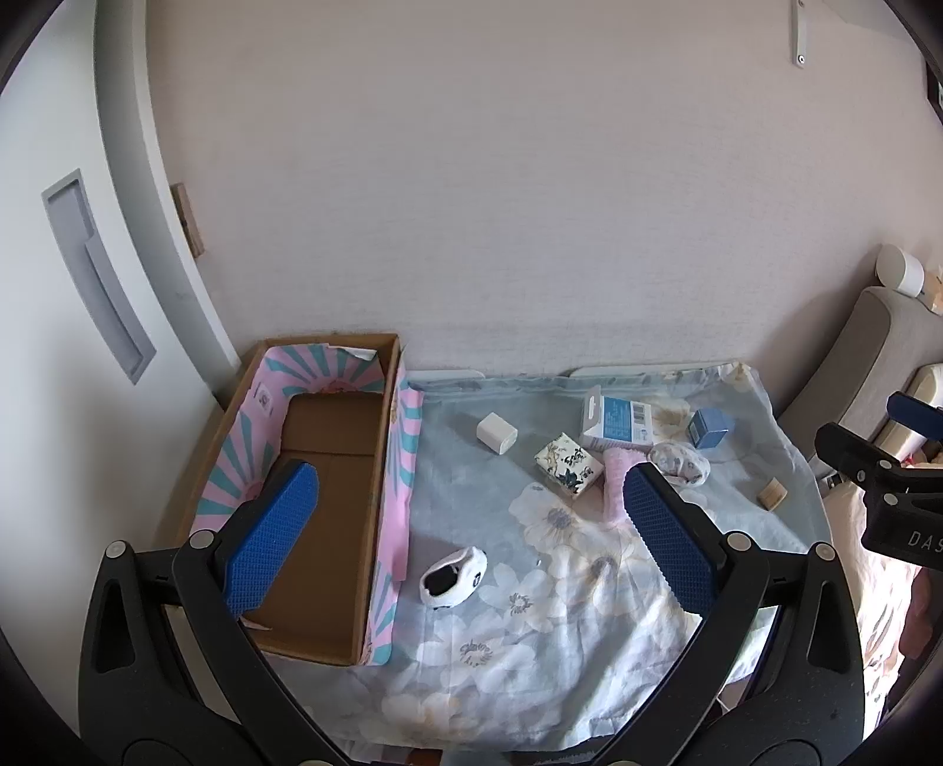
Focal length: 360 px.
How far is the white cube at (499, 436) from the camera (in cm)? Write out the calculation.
Real size ≈ 4.7 cm
Edge pixels: (479, 421), (511, 445)
Apparent size = √((511 - 479)² + (445 - 421)²) = 40 px
Distance from the camera = focal length × real size / apparent size = 360 × 4.7 / 40 = 42.3 cm
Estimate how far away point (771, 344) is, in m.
0.468
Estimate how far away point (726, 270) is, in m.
0.377
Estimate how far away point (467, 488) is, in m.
0.387
